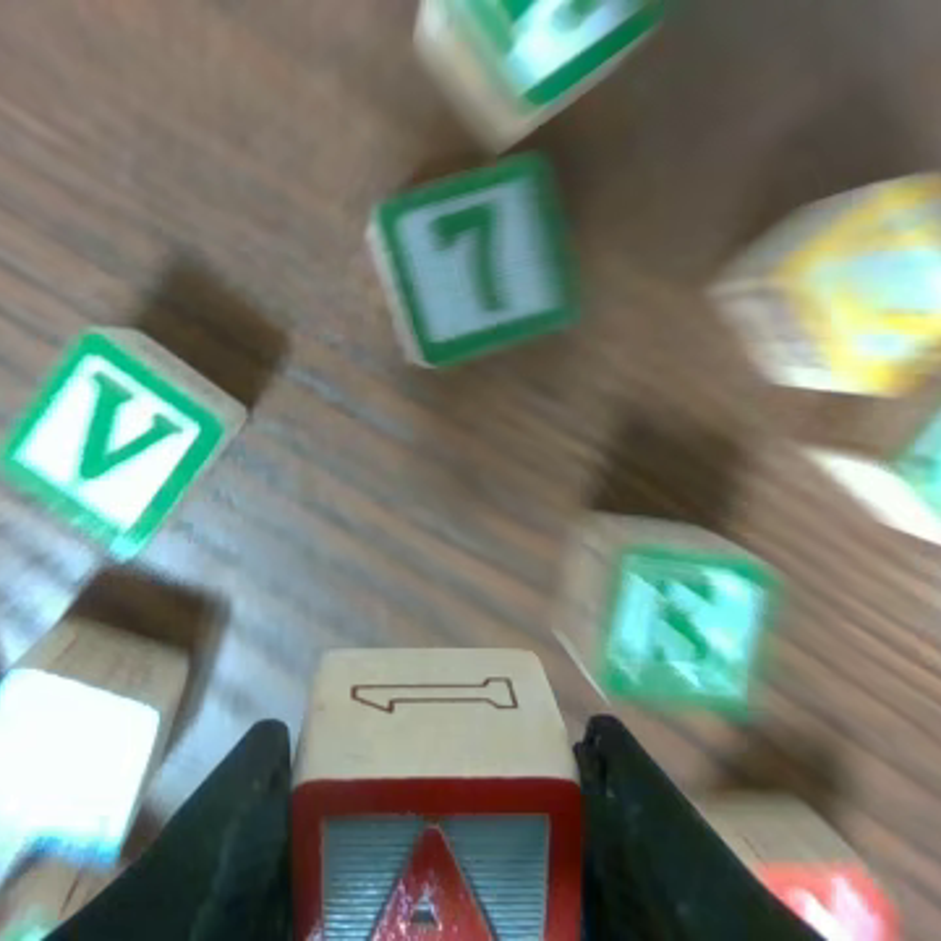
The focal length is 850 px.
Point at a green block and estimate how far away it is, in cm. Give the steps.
Pixel: (469, 233)
Endpoints: (387, 290), (564, 235)
Size in pixels = sqrt((564 - 387)^2 + (290 - 235)^2) = 185 px
Physical size ≈ 3.2 cm
Depth = focal length * physical size / size in pixels = 850 * 3.2 / 185 = 14.7 cm
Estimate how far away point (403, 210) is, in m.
0.145
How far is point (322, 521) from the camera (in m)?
0.183
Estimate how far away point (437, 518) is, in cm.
18.5
